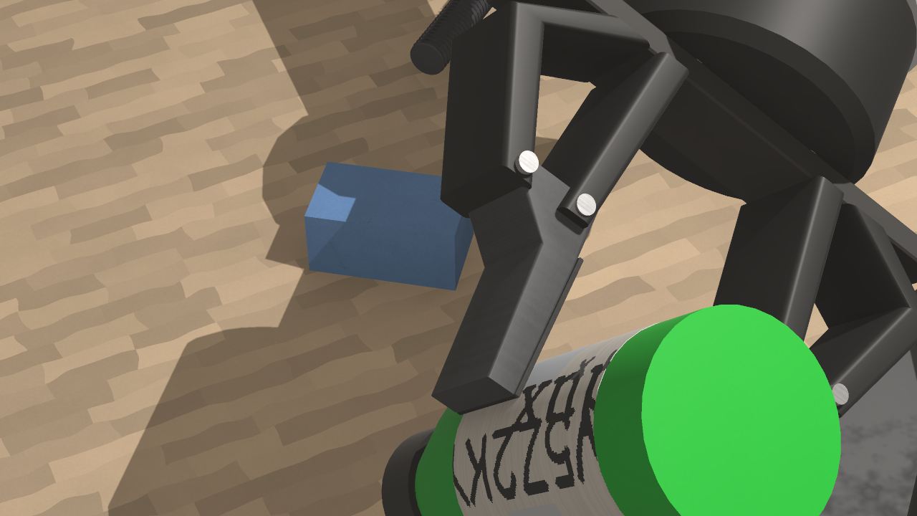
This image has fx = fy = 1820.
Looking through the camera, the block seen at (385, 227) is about 0.647 meters away.
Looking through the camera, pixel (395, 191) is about 0.661 meters away.
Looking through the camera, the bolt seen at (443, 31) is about 0.744 meters away.
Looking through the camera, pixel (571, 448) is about 0.326 meters away.
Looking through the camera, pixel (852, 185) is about 0.402 meters away.
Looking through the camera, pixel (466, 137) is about 0.373 meters away.
